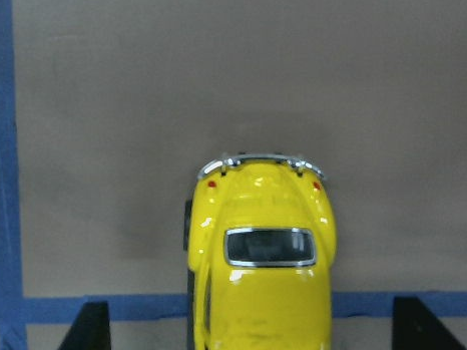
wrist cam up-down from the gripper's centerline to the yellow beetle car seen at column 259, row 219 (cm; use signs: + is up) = +4
